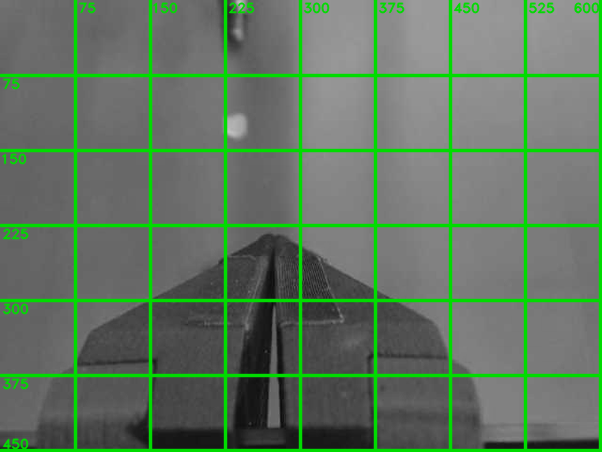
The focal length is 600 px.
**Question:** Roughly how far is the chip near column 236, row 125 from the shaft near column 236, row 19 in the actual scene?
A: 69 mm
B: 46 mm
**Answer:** A

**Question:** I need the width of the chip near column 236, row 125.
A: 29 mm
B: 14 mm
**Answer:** B

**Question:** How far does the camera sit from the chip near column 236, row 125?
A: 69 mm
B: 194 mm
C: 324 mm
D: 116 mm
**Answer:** C

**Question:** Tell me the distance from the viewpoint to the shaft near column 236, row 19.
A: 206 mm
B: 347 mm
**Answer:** B

